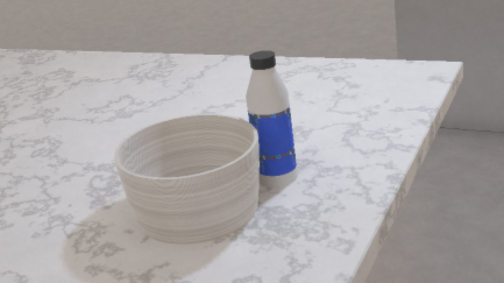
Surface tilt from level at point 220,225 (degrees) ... 80 deg
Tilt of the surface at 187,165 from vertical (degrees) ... 9 deg
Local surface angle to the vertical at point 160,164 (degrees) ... 8 deg
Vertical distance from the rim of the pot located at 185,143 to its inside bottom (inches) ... 3 inches
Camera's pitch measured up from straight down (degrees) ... 65 deg
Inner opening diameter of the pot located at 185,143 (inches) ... 6 inches
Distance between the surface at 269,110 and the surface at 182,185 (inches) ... 6 inches
